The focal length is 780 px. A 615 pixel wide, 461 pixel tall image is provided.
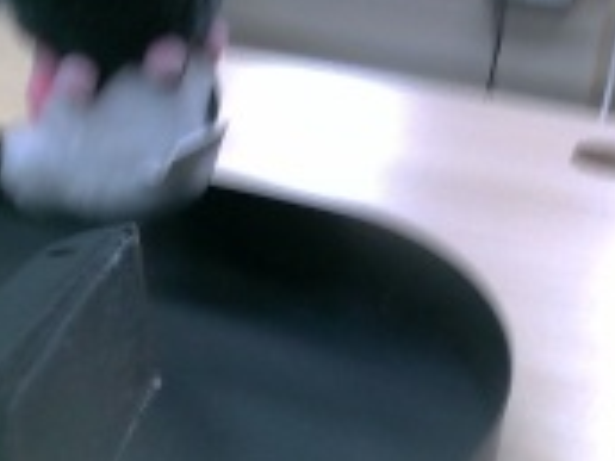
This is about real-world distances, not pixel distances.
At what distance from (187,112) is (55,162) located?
3.7 centimetres

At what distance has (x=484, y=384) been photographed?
0.205 meters

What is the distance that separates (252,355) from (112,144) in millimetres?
71

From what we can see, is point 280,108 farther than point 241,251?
Yes

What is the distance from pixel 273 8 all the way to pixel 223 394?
58.76 inches

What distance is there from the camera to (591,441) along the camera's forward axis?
0.204 m

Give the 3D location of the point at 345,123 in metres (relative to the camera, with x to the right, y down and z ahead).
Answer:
(0.023, -0.063, 0.452)

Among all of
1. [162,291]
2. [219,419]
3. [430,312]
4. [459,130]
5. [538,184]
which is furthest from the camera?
[459,130]

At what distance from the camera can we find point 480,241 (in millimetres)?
313

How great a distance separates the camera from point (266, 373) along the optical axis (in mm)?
220

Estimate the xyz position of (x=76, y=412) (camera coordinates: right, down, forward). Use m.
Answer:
(-0.023, 0.018, 0.081)

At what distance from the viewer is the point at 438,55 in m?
1.488

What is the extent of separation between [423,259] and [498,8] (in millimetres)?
1285

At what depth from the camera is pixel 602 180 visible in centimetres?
37.9

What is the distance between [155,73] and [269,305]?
0.281 feet

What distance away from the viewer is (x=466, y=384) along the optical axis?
21.6 centimetres

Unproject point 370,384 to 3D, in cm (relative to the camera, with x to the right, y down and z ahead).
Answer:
(1.8, 4.3, 21.7)

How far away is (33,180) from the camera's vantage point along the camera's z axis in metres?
0.212

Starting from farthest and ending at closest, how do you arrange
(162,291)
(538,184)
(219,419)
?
(538,184) > (162,291) > (219,419)

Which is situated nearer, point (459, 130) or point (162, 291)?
point (162, 291)

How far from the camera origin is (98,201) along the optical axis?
0.697 feet

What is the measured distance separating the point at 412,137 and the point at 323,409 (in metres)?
0.252

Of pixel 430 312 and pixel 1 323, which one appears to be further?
pixel 430 312
